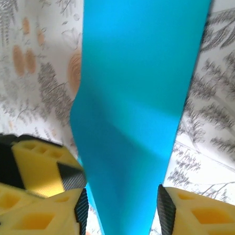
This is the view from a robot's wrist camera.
If I want the fingers aimed exactly at the sheet at (141, 71), how do I shift them without going forward in mm? No need to be exact.

12 millimetres to the right, 44 millimetres up

Give the along-axis distance from the fingertip plane to the sheet at (141, 71). Give it in mm. No need to be exact.

60 millimetres

